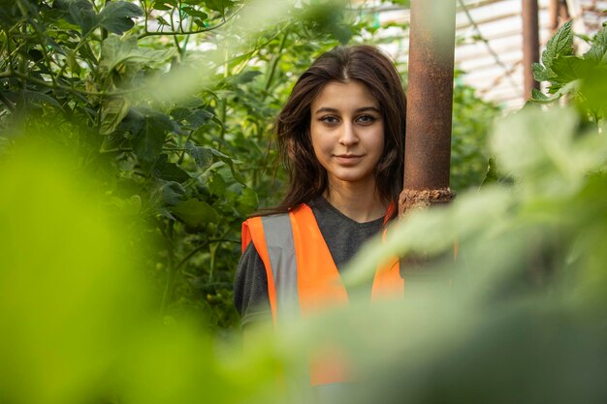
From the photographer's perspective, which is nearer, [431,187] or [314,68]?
[431,187]

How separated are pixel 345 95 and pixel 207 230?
454mm

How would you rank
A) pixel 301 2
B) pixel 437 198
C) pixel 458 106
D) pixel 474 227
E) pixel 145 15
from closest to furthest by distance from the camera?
pixel 474 227 → pixel 437 198 → pixel 145 15 → pixel 301 2 → pixel 458 106

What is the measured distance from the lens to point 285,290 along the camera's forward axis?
1.65 m

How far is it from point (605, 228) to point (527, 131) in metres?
0.04

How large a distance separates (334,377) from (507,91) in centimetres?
985

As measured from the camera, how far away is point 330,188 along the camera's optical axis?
1940mm

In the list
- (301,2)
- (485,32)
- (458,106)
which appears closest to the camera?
(301,2)

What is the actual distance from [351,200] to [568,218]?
1673mm

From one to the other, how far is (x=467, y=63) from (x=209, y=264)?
7.75 metres

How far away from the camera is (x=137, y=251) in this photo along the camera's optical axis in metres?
0.24

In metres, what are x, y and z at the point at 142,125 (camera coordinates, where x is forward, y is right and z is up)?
(0.91, -0.19, 0.09)

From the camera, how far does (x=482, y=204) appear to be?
0.70 ft

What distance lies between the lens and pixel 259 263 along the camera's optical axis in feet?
5.61

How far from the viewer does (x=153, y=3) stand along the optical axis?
3.61ft

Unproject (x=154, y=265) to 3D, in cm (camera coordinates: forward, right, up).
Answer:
(163, -31, -13)

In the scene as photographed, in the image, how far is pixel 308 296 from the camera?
1.60m

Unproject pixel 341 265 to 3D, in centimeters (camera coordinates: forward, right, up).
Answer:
(172, 8, -14)

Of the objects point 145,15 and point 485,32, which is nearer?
point 145,15

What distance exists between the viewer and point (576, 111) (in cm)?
24

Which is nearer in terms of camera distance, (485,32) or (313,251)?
(313,251)

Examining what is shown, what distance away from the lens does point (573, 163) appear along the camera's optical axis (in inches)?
8.5

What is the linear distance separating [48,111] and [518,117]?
0.90 meters
